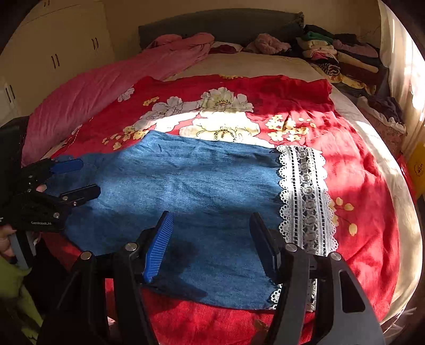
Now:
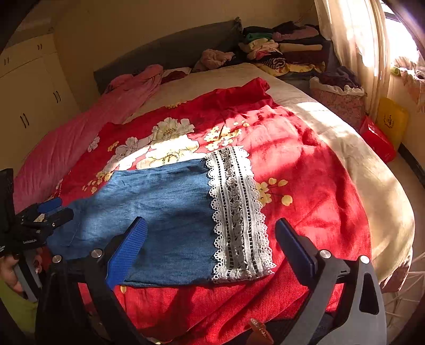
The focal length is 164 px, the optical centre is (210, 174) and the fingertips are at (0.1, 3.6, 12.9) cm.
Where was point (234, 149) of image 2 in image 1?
[313, 153]
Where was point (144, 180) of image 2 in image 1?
[190, 153]
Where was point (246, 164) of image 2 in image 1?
[323, 174]
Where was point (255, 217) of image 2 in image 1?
[329, 243]
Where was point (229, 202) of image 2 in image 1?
[301, 214]
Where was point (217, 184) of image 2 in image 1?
[291, 188]
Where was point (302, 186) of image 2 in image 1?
[364, 216]
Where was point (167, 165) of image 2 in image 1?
[223, 142]
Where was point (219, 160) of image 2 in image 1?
[294, 159]
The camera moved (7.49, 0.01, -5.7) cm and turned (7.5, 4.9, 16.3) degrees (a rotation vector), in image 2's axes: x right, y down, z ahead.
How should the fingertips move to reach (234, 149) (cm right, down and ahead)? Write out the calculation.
Match in image 1: (313, 153)
Lens distortion: too large to triangulate
Depth ≈ 26.5 cm
Right of the camera = (x − centre x) × depth ÷ focal length = (234 − 210) × 26.5 ÷ 164 = 3.9 cm
Down from the camera = (y − centre y) × depth ÷ focal length = (149 − 174) × 26.5 ÷ 164 = -4.0 cm
From the fingertips = (right, down, depth) − fingertips = (3.9, -4.0, 26.5) − (0.1, 3.6, 12.9) = (3.8, -7.6, 13.6) cm
Between the fingers? no
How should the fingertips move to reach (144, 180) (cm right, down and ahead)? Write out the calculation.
Match in image 1: (190, 153)
Lens distortion: too large to triangulate
Depth ≈ 30.2 cm
Right of the camera ≈ -13.0 cm
Down from the camera ≈ 1.1 cm
From the fingertips = (right, down, depth) − fingertips = (-13.0, 1.1, 30.2) − (0.1, 3.6, 12.9) = (-13.1, -2.5, 17.3) cm
Between the fingers? no
